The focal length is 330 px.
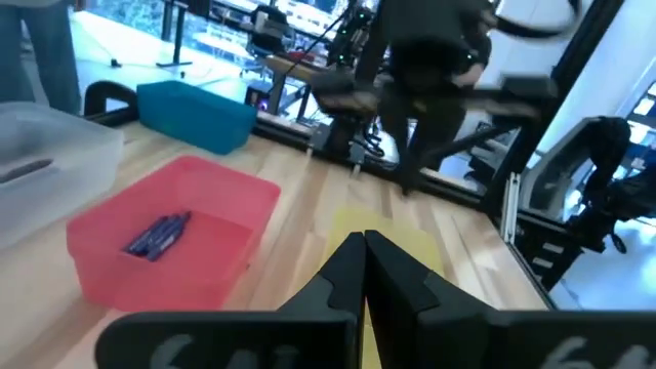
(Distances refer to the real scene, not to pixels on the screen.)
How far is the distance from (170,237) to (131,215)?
46 millimetres

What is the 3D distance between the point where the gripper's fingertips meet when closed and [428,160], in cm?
17.9

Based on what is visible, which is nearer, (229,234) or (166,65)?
(229,234)

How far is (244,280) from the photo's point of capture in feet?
1.130

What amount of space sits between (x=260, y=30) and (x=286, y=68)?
2.076m

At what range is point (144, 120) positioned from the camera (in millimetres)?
584

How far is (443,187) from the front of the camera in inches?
30.20

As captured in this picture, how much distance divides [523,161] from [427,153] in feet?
1.763

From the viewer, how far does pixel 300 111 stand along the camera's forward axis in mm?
3105

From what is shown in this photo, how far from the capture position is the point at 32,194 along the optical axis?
28.8 cm

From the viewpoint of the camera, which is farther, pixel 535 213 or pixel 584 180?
pixel 584 180

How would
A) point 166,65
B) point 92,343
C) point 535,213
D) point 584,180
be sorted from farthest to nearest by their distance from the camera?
point 166,65
point 584,180
point 535,213
point 92,343

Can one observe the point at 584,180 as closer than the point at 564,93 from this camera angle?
No

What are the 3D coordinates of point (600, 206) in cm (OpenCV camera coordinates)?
(59.3, 4.1, 72.4)

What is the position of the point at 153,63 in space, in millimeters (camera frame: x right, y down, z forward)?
(-1990, -1393, 3678)

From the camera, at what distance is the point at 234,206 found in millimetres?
415

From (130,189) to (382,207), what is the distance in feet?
1.359

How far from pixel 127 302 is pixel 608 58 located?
143.44 inches

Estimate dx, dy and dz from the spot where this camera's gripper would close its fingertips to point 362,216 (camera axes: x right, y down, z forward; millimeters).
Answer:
(30, 18, 318)

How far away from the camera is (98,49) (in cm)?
347.8

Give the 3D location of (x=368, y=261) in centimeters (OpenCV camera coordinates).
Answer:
(1.0, 1.9, 8.7)

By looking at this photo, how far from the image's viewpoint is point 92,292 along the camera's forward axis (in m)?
0.263

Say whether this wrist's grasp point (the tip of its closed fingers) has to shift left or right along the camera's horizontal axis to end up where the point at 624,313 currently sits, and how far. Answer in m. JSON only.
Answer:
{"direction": "right", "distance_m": 0.021}

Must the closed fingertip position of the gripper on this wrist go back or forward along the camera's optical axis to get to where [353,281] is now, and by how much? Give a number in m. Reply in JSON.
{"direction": "back", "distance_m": 0.039}

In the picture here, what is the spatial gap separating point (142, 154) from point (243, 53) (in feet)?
12.892

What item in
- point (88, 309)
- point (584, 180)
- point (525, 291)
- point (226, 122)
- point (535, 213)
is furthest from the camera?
point (584, 180)

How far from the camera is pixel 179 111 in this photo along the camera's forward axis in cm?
57.2
